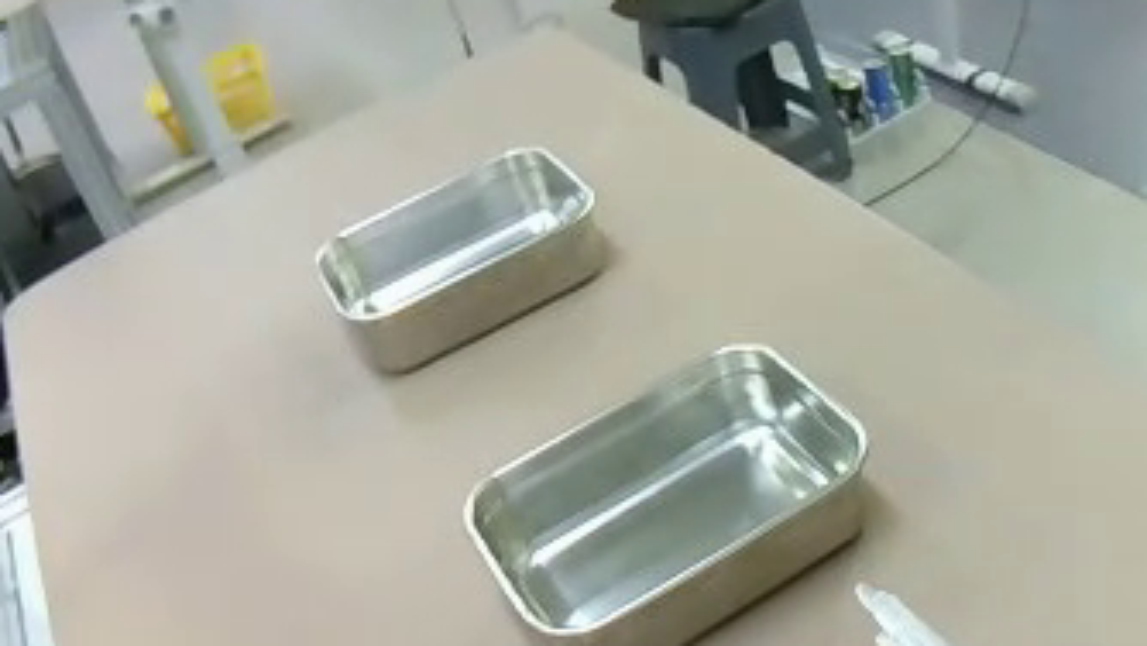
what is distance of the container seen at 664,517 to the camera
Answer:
65.6 cm.
